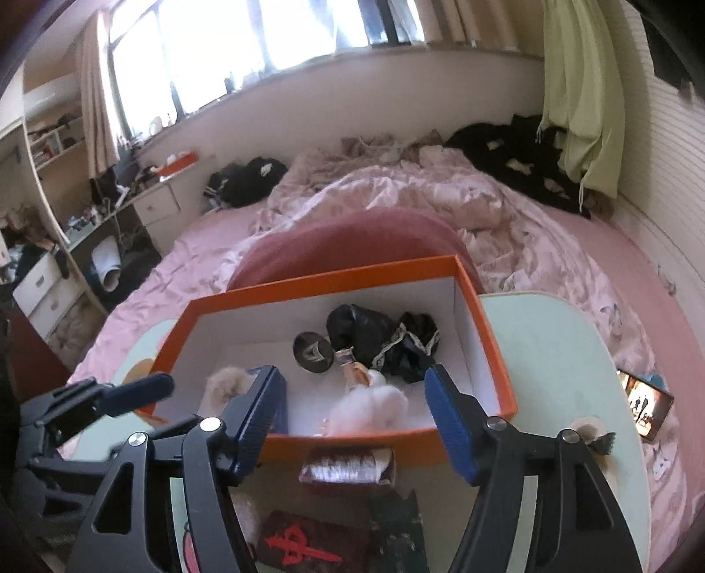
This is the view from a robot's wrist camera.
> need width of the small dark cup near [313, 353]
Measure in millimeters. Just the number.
36
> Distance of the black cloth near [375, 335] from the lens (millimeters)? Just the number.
183
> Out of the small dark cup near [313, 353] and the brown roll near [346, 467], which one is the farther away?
small dark cup
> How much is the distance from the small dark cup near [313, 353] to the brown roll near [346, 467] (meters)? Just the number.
0.118
